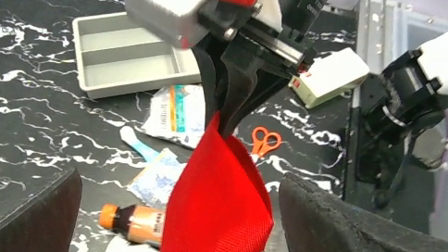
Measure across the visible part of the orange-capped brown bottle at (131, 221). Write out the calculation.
True size ≈ 4.1 cm
Edges: (127, 239), (136, 205)
Apparent size = √((136 − 127)² + (239 − 205)²) = 35 px
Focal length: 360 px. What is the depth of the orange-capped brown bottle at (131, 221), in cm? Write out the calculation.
Depth = focal length × true size ÷ apparent size = 360 × 4.1 ÷ 35 = 42.2 cm
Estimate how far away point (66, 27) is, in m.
0.616
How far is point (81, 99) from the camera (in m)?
0.552
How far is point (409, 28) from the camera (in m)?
0.664
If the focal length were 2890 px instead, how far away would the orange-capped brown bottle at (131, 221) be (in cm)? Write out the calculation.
Depth = focal length × true size ÷ apparent size = 2890 × 4.1 ÷ 35 = 338.5 cm
